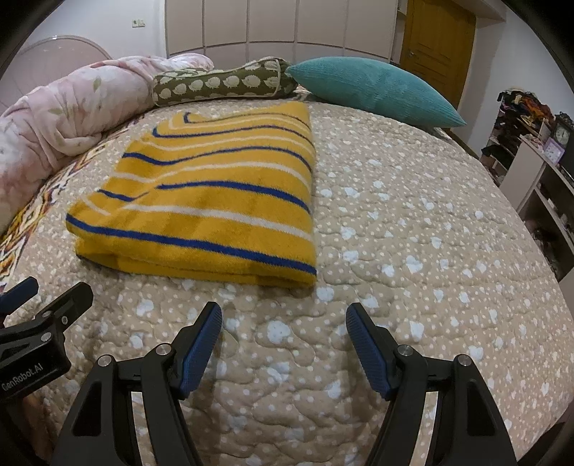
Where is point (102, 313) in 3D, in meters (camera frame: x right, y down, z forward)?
(-0.141, 0.052, 0.122)

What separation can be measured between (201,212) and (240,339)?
0.081m

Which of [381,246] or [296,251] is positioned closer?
[296,251]

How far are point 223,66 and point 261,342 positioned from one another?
2315 millimetres

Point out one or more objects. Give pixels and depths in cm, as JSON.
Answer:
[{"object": "beige dotted bedspread", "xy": [413, 233], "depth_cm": 18.5}]

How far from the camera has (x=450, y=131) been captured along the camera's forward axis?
6.892 ft

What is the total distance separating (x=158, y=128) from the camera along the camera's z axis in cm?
20.1

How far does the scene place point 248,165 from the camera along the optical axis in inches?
5.69

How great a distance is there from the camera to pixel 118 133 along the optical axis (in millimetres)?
406

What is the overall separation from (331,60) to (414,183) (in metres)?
0.366

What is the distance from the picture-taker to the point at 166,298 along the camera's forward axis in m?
0.137

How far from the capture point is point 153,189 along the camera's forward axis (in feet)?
0.459

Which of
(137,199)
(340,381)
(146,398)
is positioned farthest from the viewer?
(137,199)

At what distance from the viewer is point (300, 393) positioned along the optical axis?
3.99 inches

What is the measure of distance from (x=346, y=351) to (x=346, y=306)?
3.1cm

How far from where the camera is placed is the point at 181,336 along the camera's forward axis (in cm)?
8.1

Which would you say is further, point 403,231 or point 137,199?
point 403,231

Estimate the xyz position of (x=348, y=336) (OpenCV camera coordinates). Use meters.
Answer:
(0.040, 0.055, 0.124)
